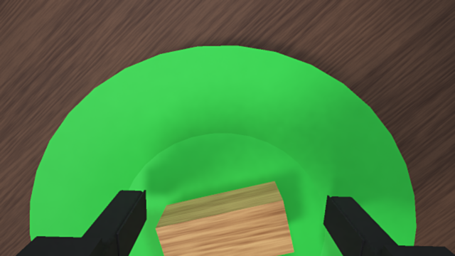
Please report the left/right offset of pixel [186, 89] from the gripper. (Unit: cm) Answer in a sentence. To line the gripper up with pixel [186, 89], it needs to move 2.8 cm left.
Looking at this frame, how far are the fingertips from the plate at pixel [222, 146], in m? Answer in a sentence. The distance from the fingertips to the plate at pixel [222, 146] is 0.037 m.
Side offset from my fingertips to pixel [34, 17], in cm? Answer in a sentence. Laterally, pixel [34, 17] lies away from the gripper tips by 11.6 cm left.
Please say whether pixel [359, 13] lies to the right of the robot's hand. Yes
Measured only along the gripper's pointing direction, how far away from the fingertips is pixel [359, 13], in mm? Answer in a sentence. The forward offset of pixel [359, 13] from the gripper's fingertips along the approach axis is 25 mm.
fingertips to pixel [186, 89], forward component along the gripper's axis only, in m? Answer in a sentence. Looking down the gripper's axis, the fingertips are behind pixel [186, 89] by 0.013 m.
